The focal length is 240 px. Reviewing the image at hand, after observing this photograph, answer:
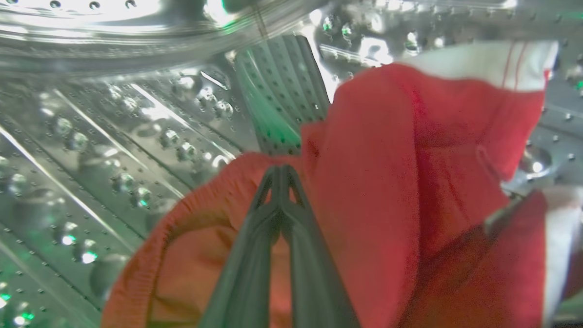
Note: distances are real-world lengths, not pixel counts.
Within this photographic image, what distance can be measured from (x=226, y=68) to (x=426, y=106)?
16.9 centimetres

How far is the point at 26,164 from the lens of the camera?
0.504 feet

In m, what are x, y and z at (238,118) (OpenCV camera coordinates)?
(-0.046, -0.039, 0.205)

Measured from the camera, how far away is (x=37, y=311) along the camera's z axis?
0.129 meters

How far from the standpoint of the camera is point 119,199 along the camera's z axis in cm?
16.6

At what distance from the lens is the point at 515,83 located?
0.386 ft

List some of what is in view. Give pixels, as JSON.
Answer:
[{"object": "red garment", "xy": [390, 184]}]

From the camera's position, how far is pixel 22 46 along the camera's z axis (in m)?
0.172

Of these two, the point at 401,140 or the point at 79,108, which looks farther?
the point at 79,108

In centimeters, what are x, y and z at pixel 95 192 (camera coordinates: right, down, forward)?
(-13.8, 2.0, 16.3)

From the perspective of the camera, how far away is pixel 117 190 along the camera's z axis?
16.8cm

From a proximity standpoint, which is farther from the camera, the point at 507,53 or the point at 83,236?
the point at 83,236

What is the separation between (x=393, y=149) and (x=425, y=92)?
48 millimetres

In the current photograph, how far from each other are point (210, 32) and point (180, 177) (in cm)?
13.8

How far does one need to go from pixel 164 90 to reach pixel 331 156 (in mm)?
172

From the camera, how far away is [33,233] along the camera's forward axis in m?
0.141

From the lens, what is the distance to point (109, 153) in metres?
0.176

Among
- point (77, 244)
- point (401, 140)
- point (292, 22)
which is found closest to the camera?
point (401, 140)
